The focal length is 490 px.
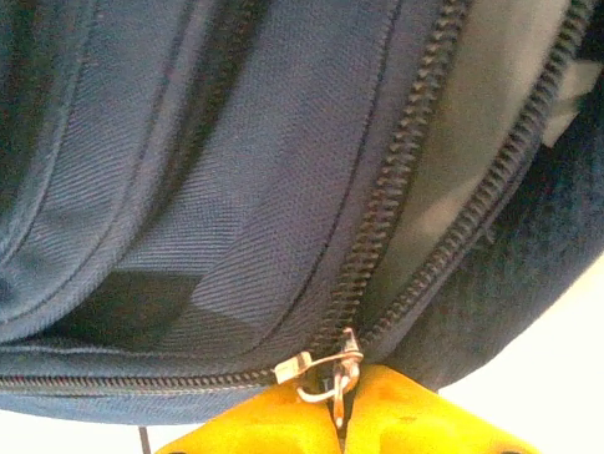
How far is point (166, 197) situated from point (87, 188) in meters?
0.015

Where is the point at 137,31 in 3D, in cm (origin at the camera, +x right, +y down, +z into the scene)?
(-3.0, -3.6, 9.1)

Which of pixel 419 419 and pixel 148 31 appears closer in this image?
pixel 419 419

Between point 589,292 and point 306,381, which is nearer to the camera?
point 306,381

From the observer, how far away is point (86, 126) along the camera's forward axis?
0.315 ft

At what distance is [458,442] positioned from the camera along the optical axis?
0.065 metres

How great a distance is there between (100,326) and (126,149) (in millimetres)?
41

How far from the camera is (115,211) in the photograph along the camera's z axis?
3.82 inches

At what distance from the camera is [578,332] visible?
0.122 m

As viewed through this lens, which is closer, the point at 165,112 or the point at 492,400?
the point at 165,112

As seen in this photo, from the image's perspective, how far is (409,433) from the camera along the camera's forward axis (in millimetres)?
69

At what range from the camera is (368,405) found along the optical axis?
0.075 metres

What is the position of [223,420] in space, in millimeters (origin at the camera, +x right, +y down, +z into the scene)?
(-11, 28, 72)

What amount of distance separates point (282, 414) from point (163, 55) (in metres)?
0.065

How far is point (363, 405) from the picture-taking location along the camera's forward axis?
7.5 cm

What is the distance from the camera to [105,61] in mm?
93

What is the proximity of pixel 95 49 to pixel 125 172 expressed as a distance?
0.024m
